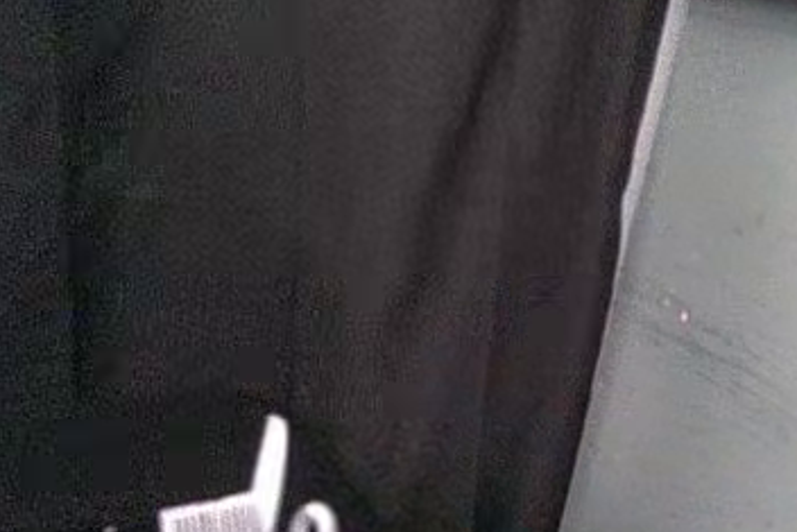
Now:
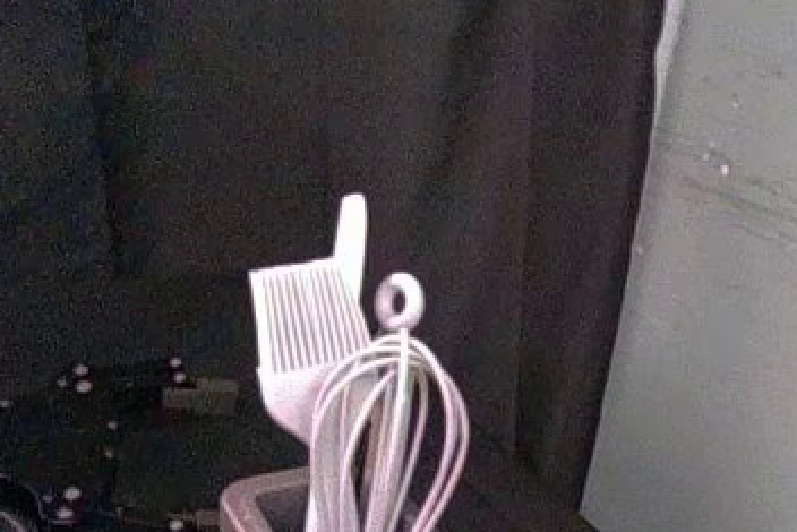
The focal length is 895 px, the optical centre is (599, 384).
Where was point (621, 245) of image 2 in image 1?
[582, 379]
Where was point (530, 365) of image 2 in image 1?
[488, 490]
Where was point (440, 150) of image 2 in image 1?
[408, 281]
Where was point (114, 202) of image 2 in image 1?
[80, 323]
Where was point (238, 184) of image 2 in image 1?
[207, 308]
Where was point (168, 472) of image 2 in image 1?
out of view
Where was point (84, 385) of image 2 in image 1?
out of view
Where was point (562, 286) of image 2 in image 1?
[523, 415]
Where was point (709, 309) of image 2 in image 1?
[666, 447]
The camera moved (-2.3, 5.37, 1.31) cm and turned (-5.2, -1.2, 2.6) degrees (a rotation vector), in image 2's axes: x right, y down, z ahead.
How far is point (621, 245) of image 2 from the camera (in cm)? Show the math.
Same point in image 1: (582, 379)
Lens distortion: small
With the camera's turn undone = (582, 379) rotated by (5.2, 1.2, -2.6) degrees = (599, 298)
Parallax in y = 298 - 245 = 53 px
Pixels from centre = 298 - 384 = -86 px
Depth = (focal length × move down - pixels from centre × move ahead) / parallax = (895 × 5.37 - (-86) × 1.31) / 53 = (4806.15 - (-112.66)) / 53 = 4918.81 / 53 = 92.8 cm
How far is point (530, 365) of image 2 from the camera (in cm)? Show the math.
Same point in image 1: (488, 490)
Lens distortion: small
With the camera's turn undone = (488, 490) rotated by (5.2, 1.2, -2.6) degrees = (511, 413)
Parallax in y = 413 - 365 = 48 px
Pixels from centre = 413 - 384 = 29 px
Depth = (focal length × move down - pixels from centre × move ahead) / parallax = (895 × 5.37 - 29 × 1.31) / 48 = (4806.15 - 37.99) / 48 = 4768.16 / 48 = 99.3 cm
